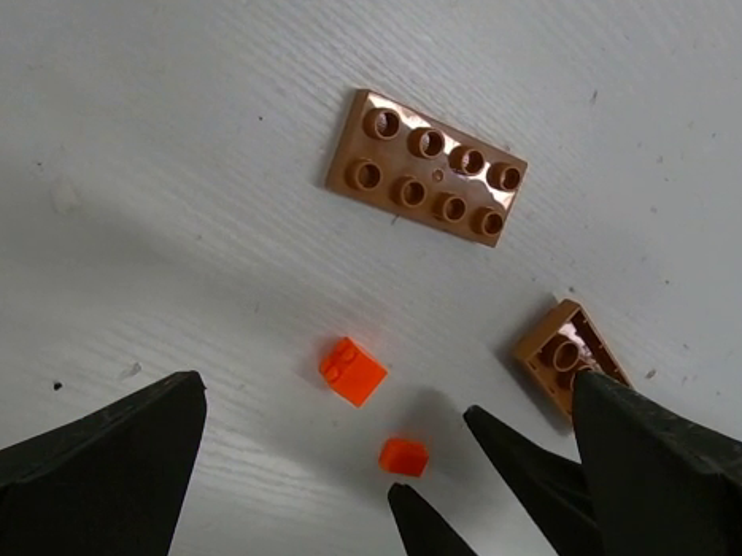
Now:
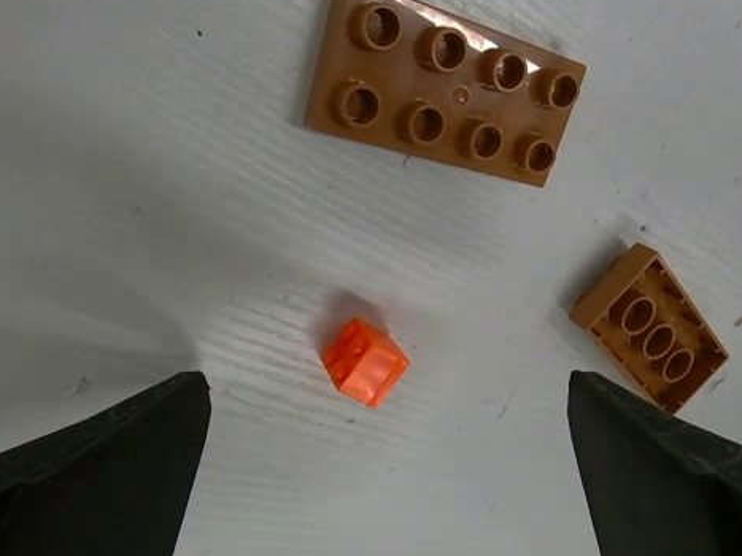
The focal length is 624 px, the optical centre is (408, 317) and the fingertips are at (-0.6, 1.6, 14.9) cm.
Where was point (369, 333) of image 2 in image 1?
[357, 348]
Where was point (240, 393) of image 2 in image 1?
[253, 389]
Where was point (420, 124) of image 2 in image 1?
[408, 193]
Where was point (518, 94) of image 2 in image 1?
[478, 178]
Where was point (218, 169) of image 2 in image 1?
[260, 213]
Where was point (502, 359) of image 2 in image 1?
[458, 383]
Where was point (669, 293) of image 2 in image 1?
[590, 340]
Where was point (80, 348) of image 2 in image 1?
[138, 338]
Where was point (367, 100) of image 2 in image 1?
[373, 172]
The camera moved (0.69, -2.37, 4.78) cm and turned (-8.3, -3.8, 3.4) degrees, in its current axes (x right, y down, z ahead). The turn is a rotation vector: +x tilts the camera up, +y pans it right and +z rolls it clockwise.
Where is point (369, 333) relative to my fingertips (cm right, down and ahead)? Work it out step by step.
Same point in image 1: (357, 348)
Lens distortion: small
With the camera's turn undone = (357, 348) rotated by (8.3, 3.8, -3.4) degrees = (398, 259)
Parallax in y = 259 - 333 = -74 px
Pixels from centre = 259 - 317 = -58 px
Depth = (focal length · move down - pixels from centre · move ahead) / parallax = (624 · (-2.37) - (-58) · 4.78) / (-74) = (-1478.88 - (-277.24)) / (-74) = -1201.64 / (-74) = 16.2 cm
Right of the camera = (x - centre x) · depth / focal length = (369 - 408) · 16.2 / 624 = -1.0 cm
Down from the camera = (y - centre y) · depth / focal length = (333 - 317) · 16.2 / 624 = 0.4 cm
From the fingertips = (right, down, depth) - fingertips = (-1.0, 0.4, 16.2) - (-0.6, 1.6, 14.9) = (-0.4, -1.2, 1.3) cm
Would closing now pinch that exact spot? no
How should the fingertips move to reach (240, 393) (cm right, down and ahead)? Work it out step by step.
Same point in image 1: (253, 389)
Lens distortion: small
With the camera's turn undone = (253, 389) rotated by (8.3, 3.8, -3.4) degrees = (299, 306)
Parallax in y = 306 - 393 = -87 px
Pixels from centre = 306 - 317 = -11 px
Depth = (focal length · move down - pixels from centre · move ahead) / parallax = (624 · (-2.37) - (-11) · 4.78) / (-87) = (-1478.88 - (-52.58)) / (-87) = -1426.3 / (-87) = 16.4 cm
Right of the camera = (x - centre x) · depth / focal length = (240 - 408) · 16.4 / 624 = -4.4 cm
Down from the camera = (y - centre y) · depth / focal length = (393 - 317) · 16.4 / 624 = 2.0 cm
From the fingertips = (right, down, depth) - fingertips = (-4.4, 2.0, 16.4) - (-0.6, 1.6, 14.9) = (-3.8, 0.4, 1.5) cm
Would closing now pinch that exact spot? maybe
